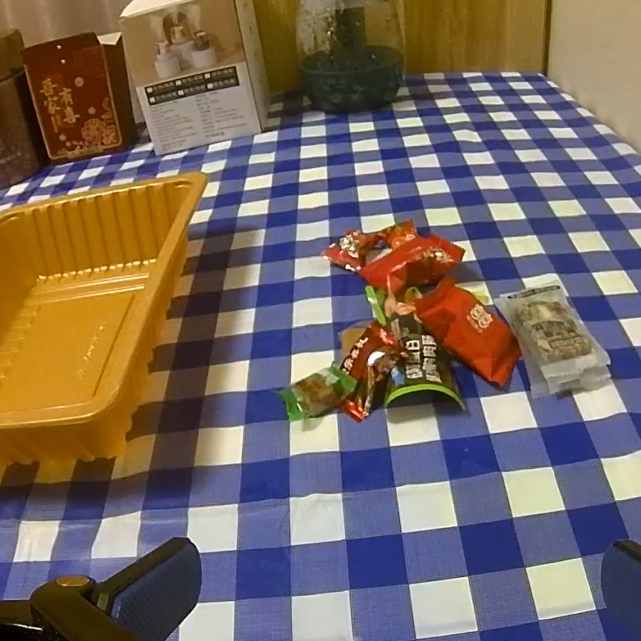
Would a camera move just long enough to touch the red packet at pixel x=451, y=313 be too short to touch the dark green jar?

yes

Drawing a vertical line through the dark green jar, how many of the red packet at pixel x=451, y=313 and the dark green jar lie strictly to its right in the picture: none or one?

one

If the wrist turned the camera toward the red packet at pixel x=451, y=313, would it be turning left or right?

right

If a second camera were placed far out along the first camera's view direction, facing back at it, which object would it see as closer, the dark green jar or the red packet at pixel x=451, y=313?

the dark green jar

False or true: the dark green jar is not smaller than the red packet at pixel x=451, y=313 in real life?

true

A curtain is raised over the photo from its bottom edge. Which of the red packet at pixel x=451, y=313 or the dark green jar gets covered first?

the red packet

